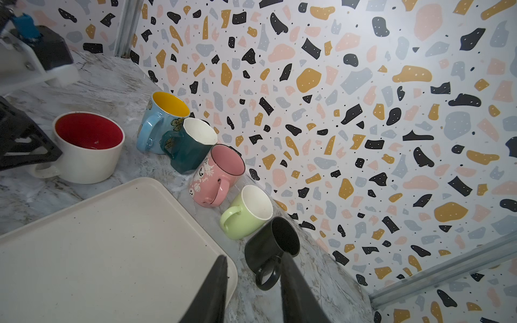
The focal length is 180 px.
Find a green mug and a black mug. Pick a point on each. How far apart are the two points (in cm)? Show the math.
Green mug: pixel (248, 212), depth ≈ 34.9 cm
Black mug: pixel (264, 263), depth ≈ 37.1 cm
Offset across the image ≈ 10.8 cm
Depth offset = 37.1 - 34.9 = 2.2 cm
Total distance = √(offset across the image² + depth offset²) = √(10.8² + 2.2²) = 11.0 cm
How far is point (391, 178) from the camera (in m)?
0.509
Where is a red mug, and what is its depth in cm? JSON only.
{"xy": [219, 169], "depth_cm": 35.7}
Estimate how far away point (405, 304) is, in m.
0.551
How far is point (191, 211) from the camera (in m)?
0.391
